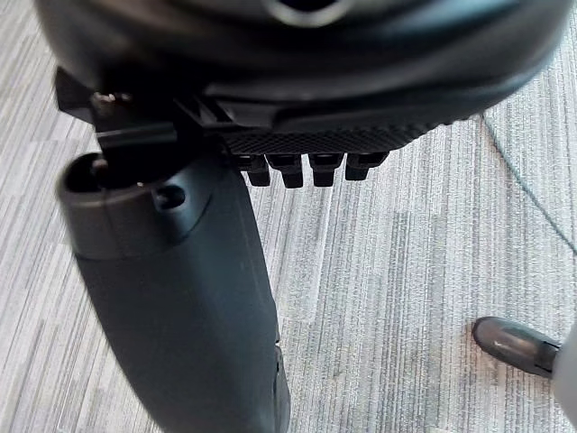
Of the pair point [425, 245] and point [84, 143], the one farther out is point [84, 143].
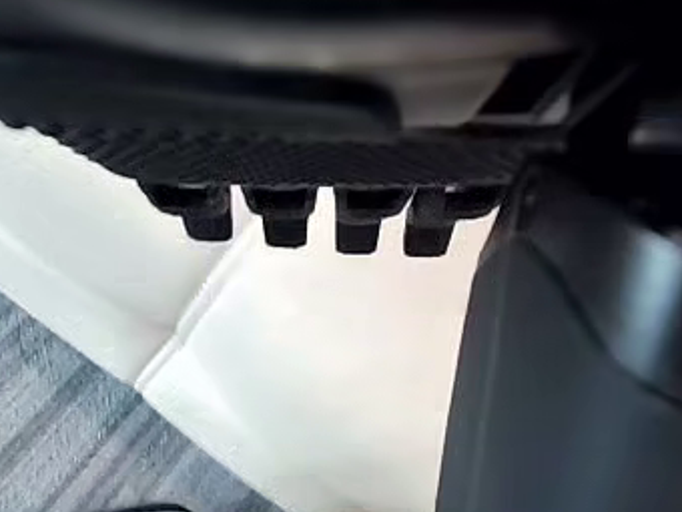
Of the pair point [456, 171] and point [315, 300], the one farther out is point [315, 300].
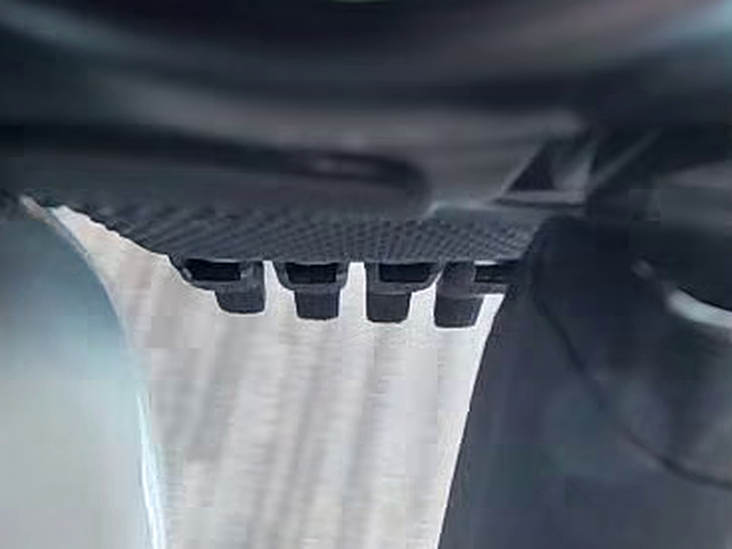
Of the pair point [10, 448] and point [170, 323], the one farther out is point [170, 323].
